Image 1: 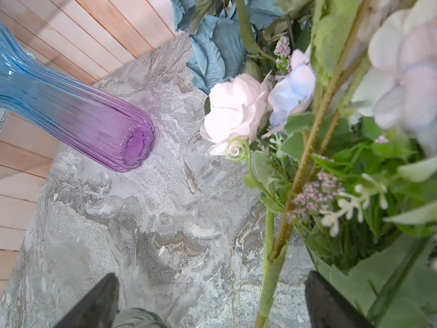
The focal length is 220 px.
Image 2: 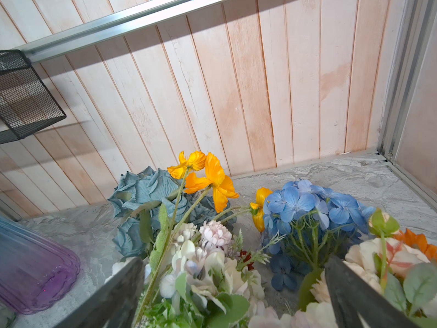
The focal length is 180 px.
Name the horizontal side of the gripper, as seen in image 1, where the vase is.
left

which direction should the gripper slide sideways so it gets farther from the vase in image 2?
right

